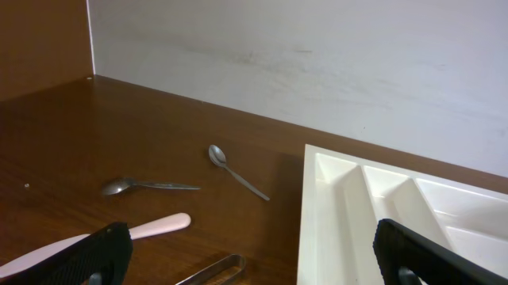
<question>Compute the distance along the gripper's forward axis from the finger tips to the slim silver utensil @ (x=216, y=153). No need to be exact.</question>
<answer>32 centimetres</answer>
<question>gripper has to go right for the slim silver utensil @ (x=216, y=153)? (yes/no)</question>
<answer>no</answer>
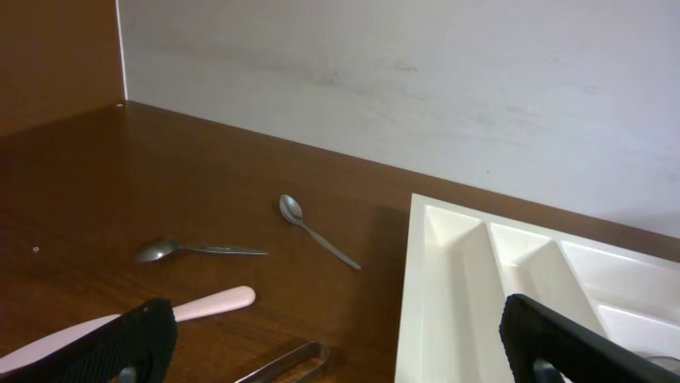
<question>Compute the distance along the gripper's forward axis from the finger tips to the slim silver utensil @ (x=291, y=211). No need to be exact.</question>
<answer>31 centimetres</answer>
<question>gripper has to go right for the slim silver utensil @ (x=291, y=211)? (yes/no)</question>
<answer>no</answer>
